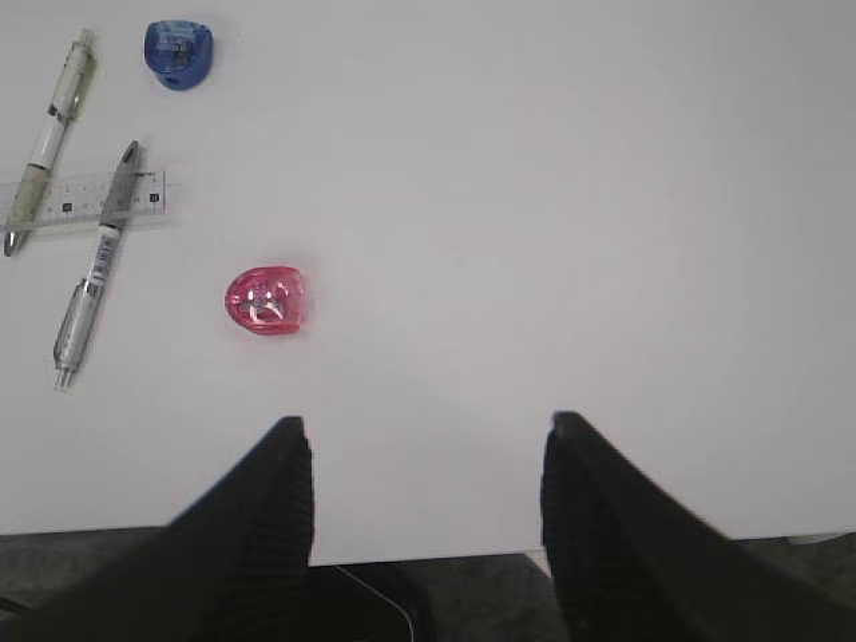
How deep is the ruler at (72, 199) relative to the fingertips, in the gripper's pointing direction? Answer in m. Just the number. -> 0.276
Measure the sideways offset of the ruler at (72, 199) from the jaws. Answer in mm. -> left 197
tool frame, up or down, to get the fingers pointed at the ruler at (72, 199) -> down
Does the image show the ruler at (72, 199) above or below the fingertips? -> above
